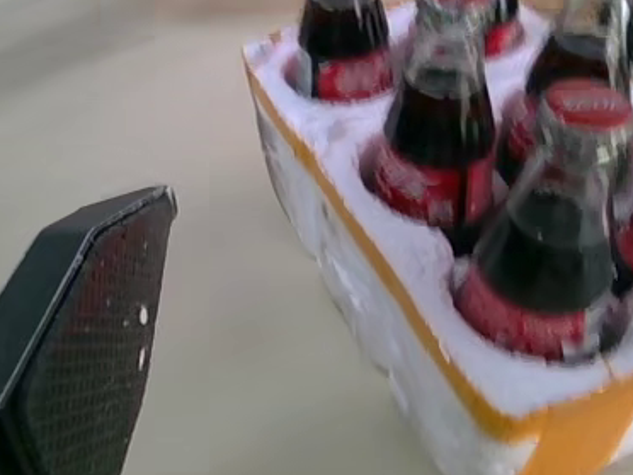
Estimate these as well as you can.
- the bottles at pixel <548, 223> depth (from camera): 0.206 m
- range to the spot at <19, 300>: 0.068 m
